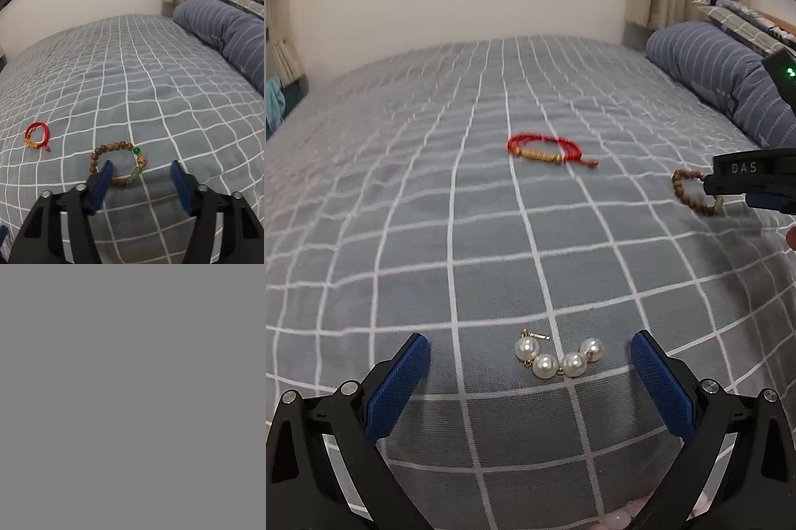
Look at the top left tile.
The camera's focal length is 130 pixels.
How far away from the viewer does point (x=137, y=193) sit (cm)? Spell it out.
twelve centimetres
Would point (x=150, y=111) be more than 40 centimetres from the camera in this shot? (Y/N)
N
Camera-to-point (x=66, y=174) range (cm)? Spell it out.
fourteen centimetres
depth check: point (x=153, y=80) beyond point (x=38, y=136)? (Y/N)
Y
For this image, determine the depth of point (x=111, y=167). Answer in cm. Spell it out.
twelve centimetres
What is the direct line distance between point (x=150, y=111) and point (x=38, y=136) (cm)? Spell it out.
twenty centimetres
